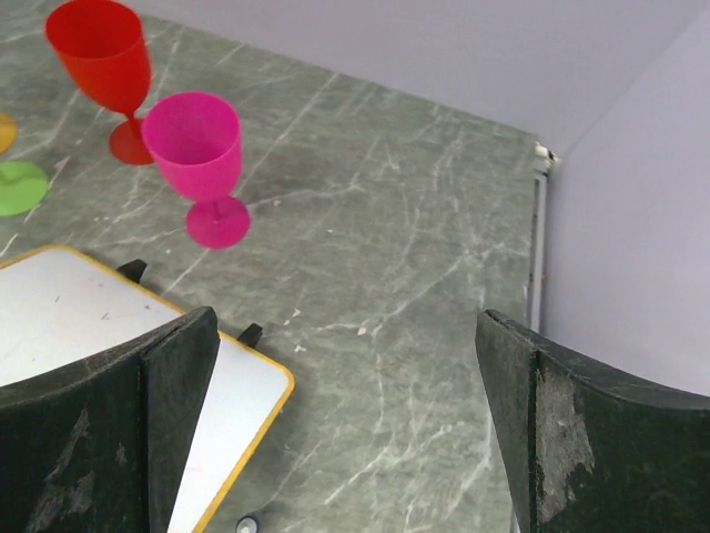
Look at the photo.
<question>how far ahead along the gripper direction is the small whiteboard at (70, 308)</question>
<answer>0.140 m</answer>
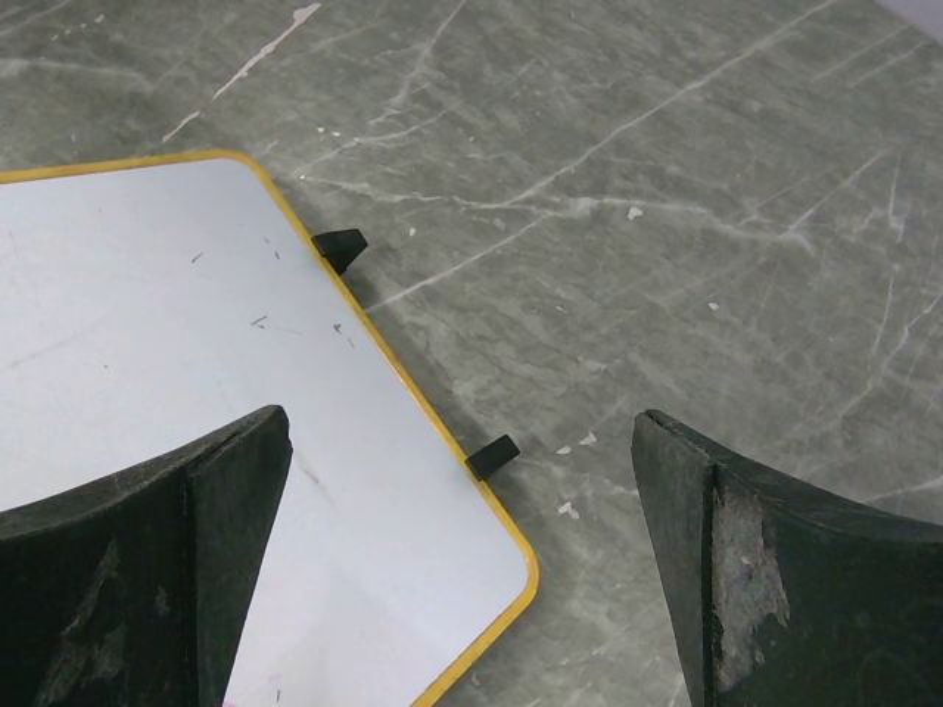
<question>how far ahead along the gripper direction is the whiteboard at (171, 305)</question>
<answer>0.104 m</answer>
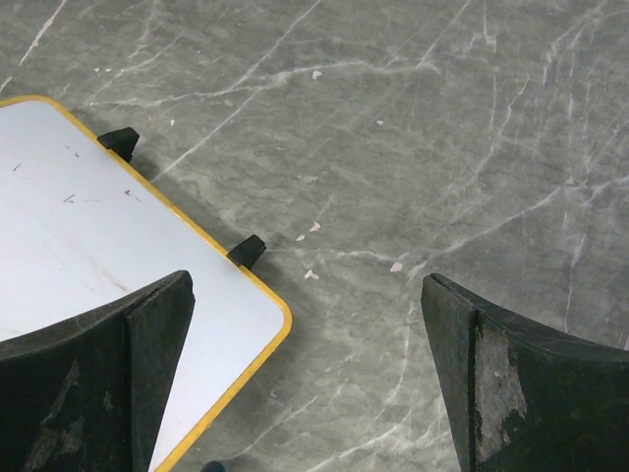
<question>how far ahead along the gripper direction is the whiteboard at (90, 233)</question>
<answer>0.092 m</answer>
